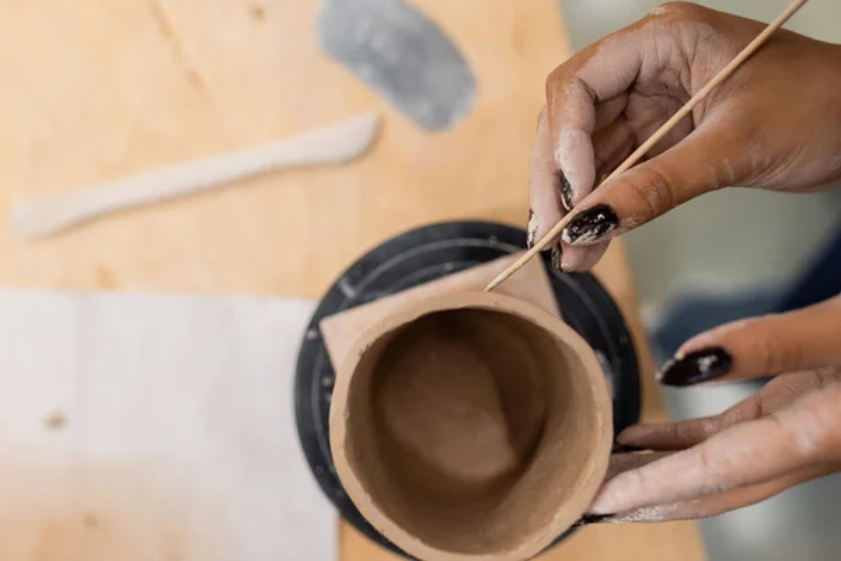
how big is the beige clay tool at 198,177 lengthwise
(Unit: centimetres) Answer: 16.0cm
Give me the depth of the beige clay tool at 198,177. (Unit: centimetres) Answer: 46.4cm
